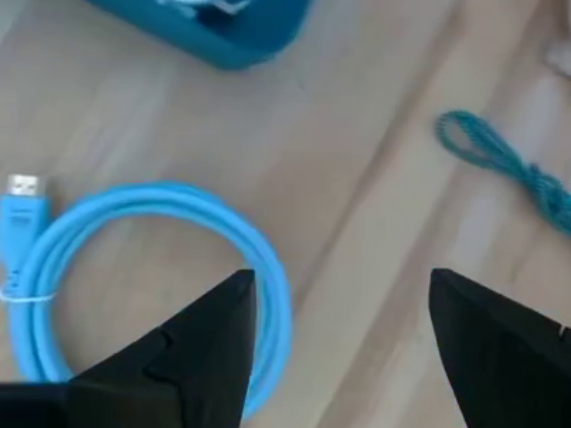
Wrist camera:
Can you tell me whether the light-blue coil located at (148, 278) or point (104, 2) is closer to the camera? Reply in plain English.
Point (104, 2), I think.
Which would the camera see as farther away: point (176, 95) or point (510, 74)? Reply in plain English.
Point (510, 74) is the farther one.
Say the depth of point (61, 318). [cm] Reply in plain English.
I'd estimate 23.0 centimeters.
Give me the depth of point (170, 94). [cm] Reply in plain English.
23.2 centimeters from the camera.
